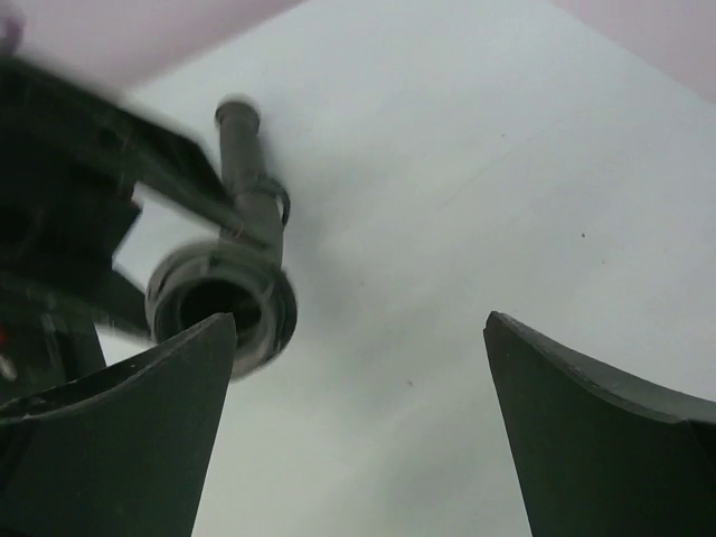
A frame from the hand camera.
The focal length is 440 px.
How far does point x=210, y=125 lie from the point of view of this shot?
58.6 centimetres.
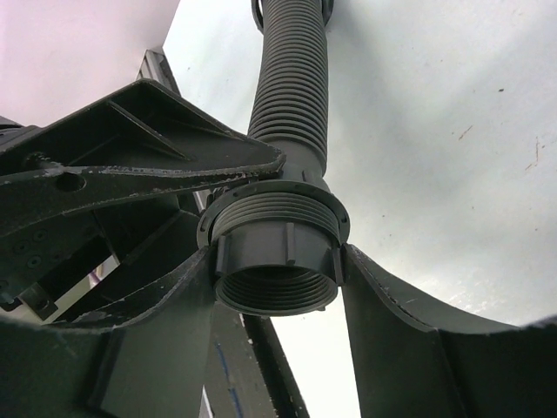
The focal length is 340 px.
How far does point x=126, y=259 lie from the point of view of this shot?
19.3 centimetres.
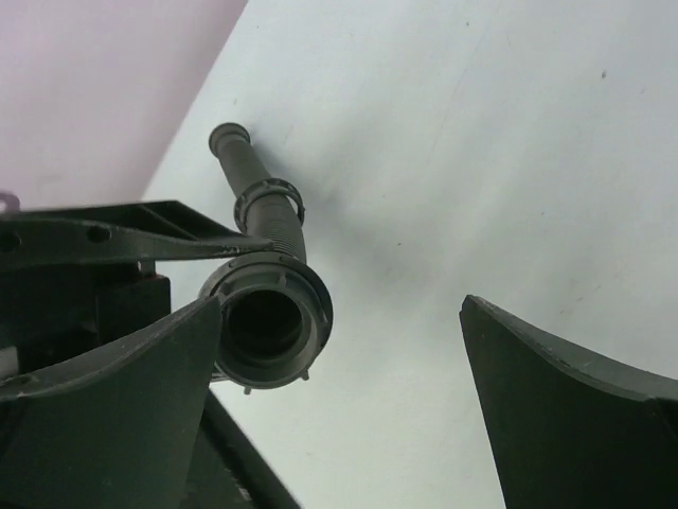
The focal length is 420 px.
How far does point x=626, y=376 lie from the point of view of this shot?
7.8 centimetres.
